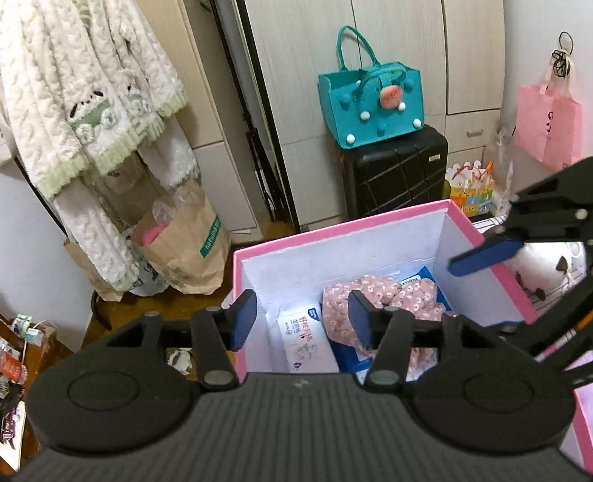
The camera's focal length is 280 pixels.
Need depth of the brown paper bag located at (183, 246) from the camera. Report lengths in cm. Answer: 85.5 cm.
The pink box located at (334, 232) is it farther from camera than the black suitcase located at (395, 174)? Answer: No.
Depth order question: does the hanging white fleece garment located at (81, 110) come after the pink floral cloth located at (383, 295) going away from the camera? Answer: Yes.
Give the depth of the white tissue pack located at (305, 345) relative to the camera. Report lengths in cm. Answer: 25.3 cm.
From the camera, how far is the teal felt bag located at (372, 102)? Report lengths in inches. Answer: 27.2 in.
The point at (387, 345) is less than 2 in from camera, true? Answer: No.
